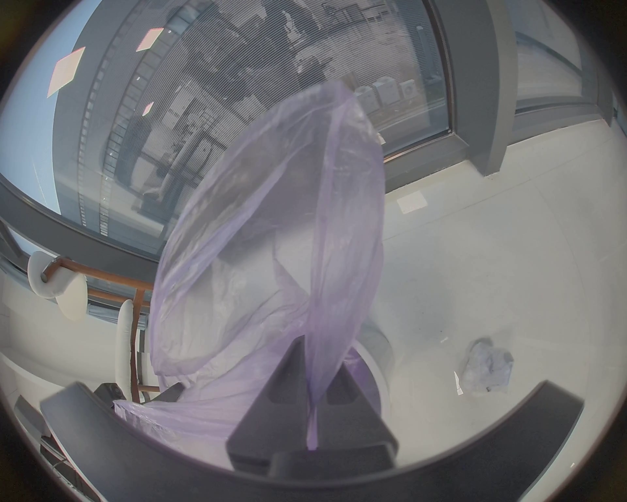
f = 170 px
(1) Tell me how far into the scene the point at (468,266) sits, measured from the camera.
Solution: Approx. 11.7 in.
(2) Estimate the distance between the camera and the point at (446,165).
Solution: Approx. 14.4 in.
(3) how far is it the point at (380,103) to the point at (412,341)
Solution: Approx. 22.3 in.
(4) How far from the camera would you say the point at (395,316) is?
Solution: Approx. 14.0 in.
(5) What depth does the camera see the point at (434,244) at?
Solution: Approx. 13.8 in.
